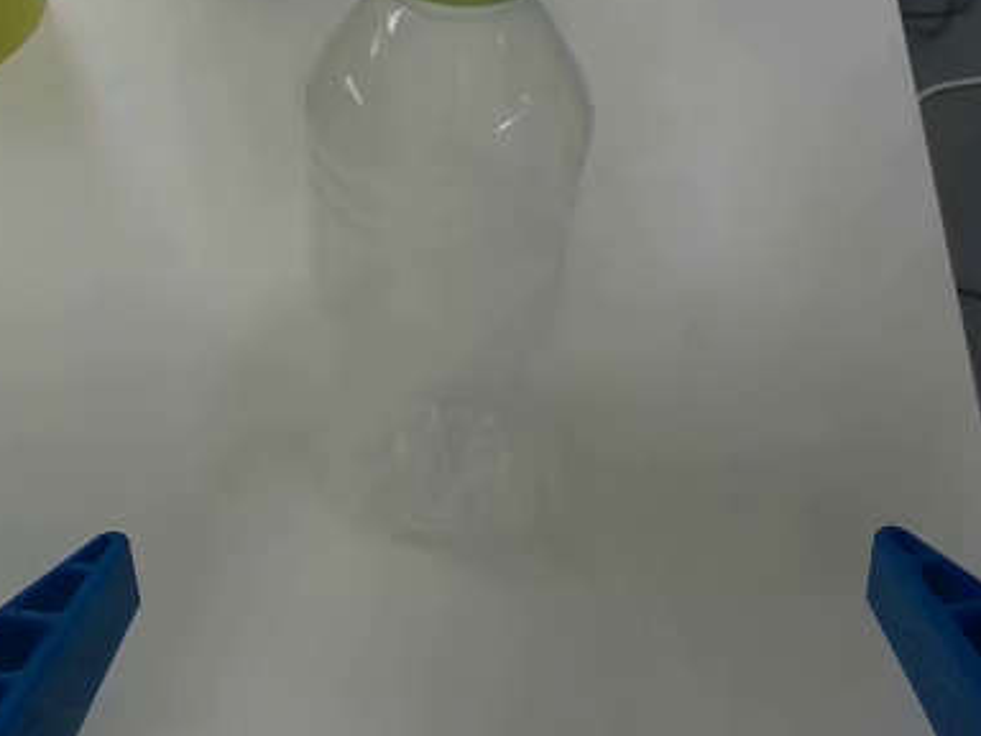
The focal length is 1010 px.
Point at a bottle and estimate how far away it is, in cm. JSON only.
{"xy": [448, 146], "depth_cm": 20.4}
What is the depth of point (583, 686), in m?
0.294
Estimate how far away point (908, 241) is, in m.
0.438
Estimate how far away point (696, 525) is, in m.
0.334
